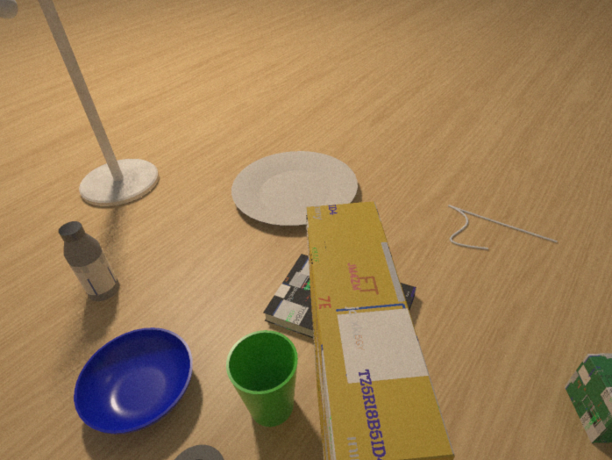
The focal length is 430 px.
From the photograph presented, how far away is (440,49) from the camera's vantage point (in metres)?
1.387

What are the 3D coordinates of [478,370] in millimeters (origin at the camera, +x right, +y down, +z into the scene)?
(220, 178, 540)

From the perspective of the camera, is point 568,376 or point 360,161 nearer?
point 568,376

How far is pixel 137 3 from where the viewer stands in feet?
6.529

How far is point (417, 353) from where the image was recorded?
0.769ft

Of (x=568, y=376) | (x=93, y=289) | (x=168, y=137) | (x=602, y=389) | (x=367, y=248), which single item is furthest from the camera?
(x=168, y=137)

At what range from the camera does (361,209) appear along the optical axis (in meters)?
0.331

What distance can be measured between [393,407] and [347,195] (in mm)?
610

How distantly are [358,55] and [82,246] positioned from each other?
1084 millimetres

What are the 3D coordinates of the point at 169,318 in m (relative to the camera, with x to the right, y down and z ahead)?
(-0.199, 0.129, 0.627)

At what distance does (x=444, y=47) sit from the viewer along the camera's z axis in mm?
1397

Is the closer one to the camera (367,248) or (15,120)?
(367,248)

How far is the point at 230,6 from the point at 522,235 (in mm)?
1678

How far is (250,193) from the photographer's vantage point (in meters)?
0.831

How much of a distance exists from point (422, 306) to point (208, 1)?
1.879 m

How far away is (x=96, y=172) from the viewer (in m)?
0.906

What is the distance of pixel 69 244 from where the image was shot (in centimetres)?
59.2
